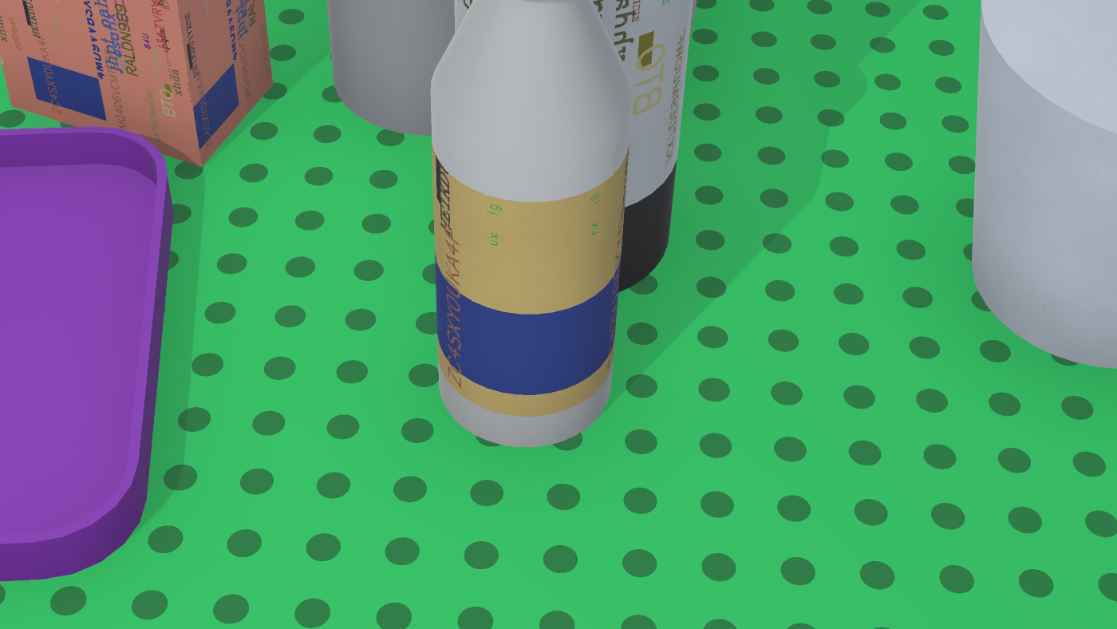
Please determine how far apart the surface at (x=1109, y=347) and the surface at (x=602, y=219) are. -> 191mm.
how far is it the surface at (x=1101, y=129) to the surface at (x=488, y=11) -> 183mm.
What's the length of the vector from the surface at (x=245, y=554) to the surface at (x=144, y=28)? -> 196mm.
Depth to the surface at (x=602, y=219), please. -> 513mm.
From the camera, how far is the surface at (x=144, y=28)? -> 621mm.
Give the depth of the surface at (x=245, y=554) relative to the camera. -> 539mm.
Between the surface at (x=1109, y=347) and the surface at (x=488, y=11), what's closest to the camera? -> The surface at (x=488, y=11).
